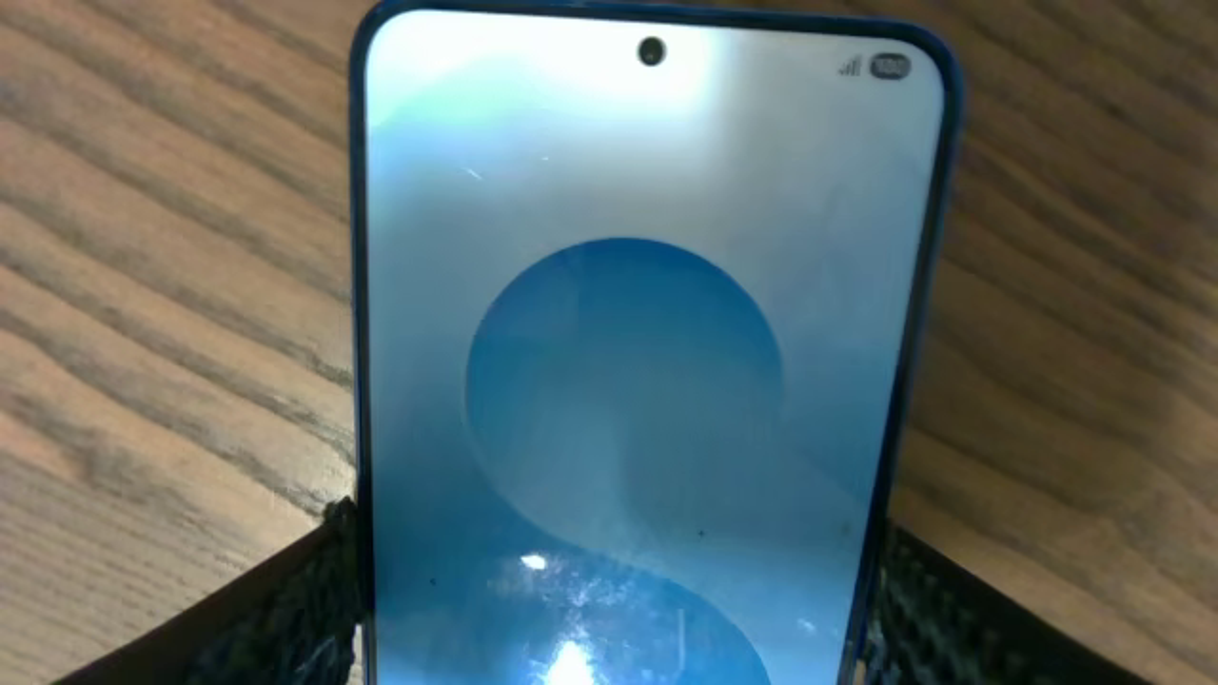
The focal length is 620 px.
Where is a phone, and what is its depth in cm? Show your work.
Position in the image: (649, 174)
Edges: (356, 343), (914, 343)
Apparent size = 914 - 356 = 558 px
True size: about 7.5 cm
Depth = focal length * true size / apparent size = 620 * 7.5 / 558 = 8.3 cm
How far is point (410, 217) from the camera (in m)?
0.080
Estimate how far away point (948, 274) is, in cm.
8.7
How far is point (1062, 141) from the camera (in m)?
0.082
